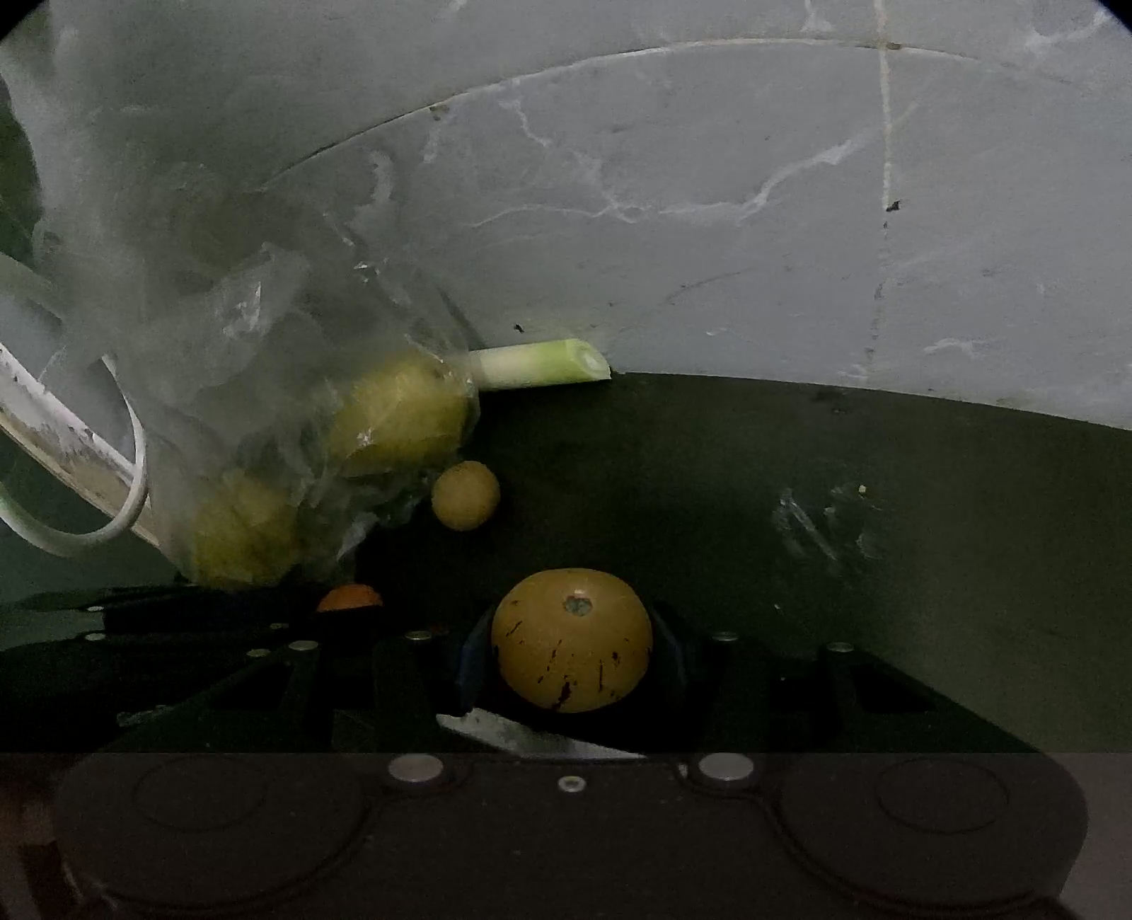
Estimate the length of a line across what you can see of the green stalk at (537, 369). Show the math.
True span ≈ 2.1 cm
Endpoints: (535, 342), (539, 386)
Span in the image = √((539 − 535)² + (386 − 342)²) = 44 px
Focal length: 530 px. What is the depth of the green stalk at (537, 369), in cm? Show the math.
Depth = focal length × true span ÷ span in the image = 530 × 2.1 ÷ 44 = 25.3 cm
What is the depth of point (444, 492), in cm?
20.3
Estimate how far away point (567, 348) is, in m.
0.23
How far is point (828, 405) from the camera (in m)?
0.20
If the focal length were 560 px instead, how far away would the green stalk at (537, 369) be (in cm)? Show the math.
Depth = focal length × true span ÷ span in the image = 560 × 2.1 ÷ 44 = 26.7 cm
